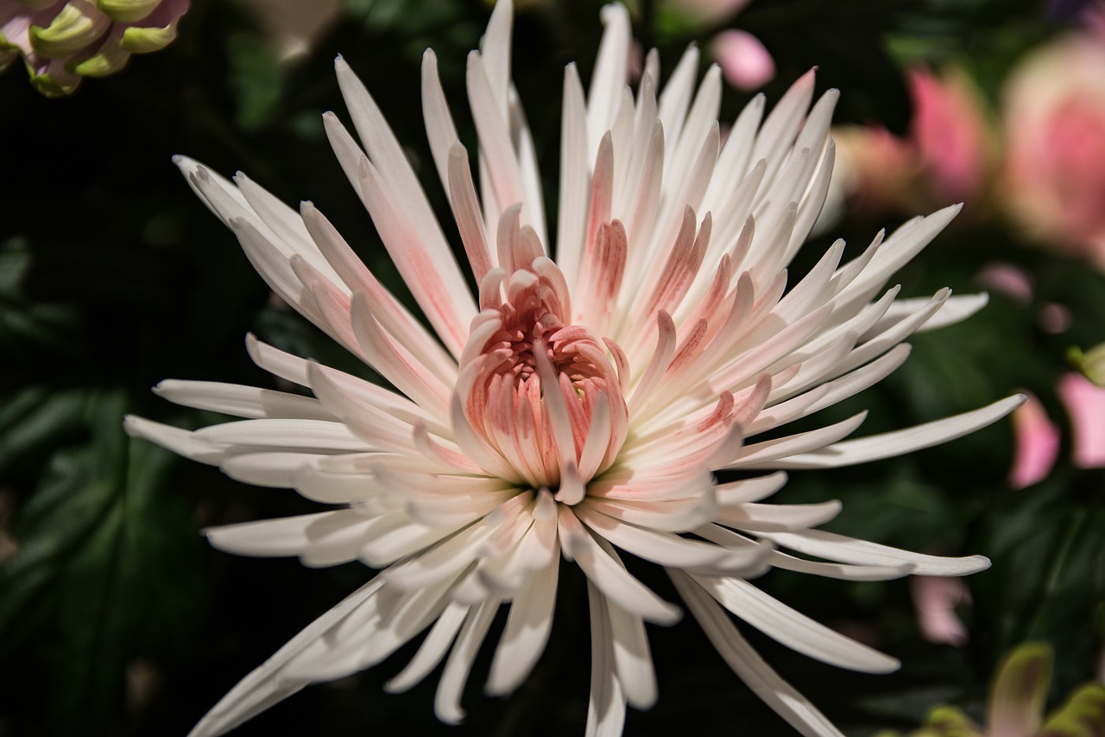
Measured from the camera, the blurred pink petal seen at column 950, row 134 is 28.2 centimeters away.
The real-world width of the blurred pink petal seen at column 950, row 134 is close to 1.6 centimeters.
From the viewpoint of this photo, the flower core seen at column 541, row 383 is 15.8 centimeters away.
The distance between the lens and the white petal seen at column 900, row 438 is 16.4 centimeters.
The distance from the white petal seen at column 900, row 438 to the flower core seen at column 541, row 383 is 4.8 centimeters.
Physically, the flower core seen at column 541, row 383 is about 3.1 centimeters in length.
